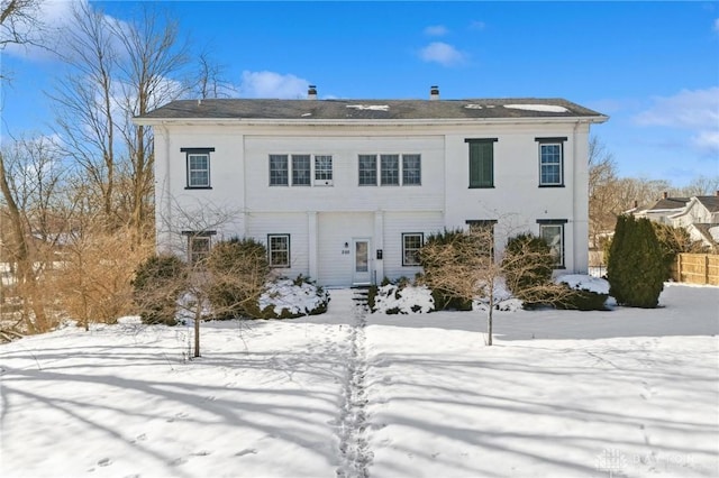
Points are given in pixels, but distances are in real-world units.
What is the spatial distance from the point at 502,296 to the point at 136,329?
10818 millimetres

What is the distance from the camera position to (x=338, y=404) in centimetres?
570

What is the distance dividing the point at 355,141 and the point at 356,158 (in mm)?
624

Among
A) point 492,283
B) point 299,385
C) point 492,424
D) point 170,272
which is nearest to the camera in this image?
point 492,424

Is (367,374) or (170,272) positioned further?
(170,272)

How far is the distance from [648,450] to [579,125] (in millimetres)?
13431

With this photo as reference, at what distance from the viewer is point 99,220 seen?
14.6m

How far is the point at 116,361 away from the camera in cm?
795

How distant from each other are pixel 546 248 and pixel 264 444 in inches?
467

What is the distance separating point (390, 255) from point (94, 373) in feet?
34.0

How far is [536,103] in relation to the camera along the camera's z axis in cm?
1731

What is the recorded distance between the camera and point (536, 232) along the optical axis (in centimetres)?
1530

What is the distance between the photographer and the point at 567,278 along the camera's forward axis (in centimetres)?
1390

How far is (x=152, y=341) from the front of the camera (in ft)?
32.0

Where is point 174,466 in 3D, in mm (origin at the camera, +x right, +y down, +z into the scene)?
(-1840, 2265, 4141)

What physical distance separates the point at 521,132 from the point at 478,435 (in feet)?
43.0

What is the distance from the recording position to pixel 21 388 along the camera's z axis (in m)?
6.59

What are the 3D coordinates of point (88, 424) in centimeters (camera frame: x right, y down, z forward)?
(-337, 231, 517)

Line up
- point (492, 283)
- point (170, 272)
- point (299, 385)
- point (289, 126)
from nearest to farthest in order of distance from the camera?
1. point (299, 385)
2. point (492, 283)
3. point (170, 272)
4. point (289, 126)

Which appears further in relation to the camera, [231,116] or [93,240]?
[231,116]

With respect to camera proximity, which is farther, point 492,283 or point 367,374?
point 492,283

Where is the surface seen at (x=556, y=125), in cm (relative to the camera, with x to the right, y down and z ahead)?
(723, -418, 1526)

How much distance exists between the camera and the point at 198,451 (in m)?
4.42
